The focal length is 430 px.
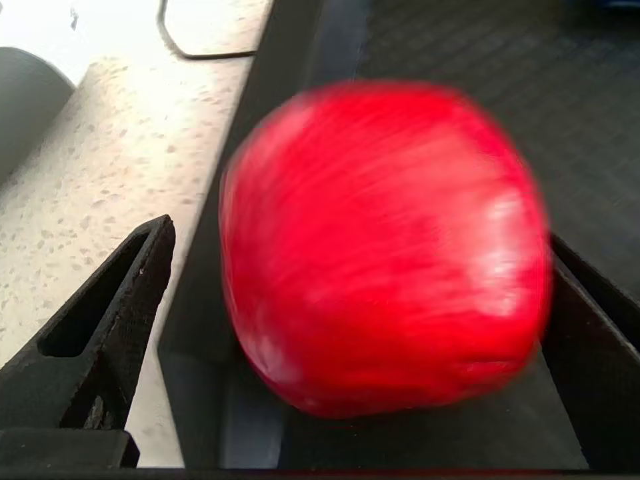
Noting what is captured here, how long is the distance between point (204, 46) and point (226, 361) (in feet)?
0.619

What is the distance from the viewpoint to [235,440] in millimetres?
135

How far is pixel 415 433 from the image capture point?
0.143 metres

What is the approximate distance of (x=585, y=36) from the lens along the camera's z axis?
0.654ft

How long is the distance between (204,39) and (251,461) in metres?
0.220

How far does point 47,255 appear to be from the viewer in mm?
205

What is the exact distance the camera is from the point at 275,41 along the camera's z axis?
0.183 metres

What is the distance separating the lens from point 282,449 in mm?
146

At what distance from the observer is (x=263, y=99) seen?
0.171 meters

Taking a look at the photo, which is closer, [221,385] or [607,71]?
[221,385]

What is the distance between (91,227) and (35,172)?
53 millimetres

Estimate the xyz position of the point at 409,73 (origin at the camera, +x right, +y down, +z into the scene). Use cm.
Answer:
(4.1, -7.7, 20.2)

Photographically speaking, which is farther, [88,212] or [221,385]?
[88,212]

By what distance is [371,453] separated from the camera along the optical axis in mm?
142

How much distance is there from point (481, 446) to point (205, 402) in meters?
0.088

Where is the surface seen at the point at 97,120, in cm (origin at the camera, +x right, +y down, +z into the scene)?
(-12.5, -6.7, 23.9)

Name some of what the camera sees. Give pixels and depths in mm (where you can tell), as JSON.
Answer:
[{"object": "glossy red apple", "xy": [382, 247]}, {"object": "dark tray", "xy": [609, 100], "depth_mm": 186}, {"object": "speckled counter", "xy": [97, 187], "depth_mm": 221}]
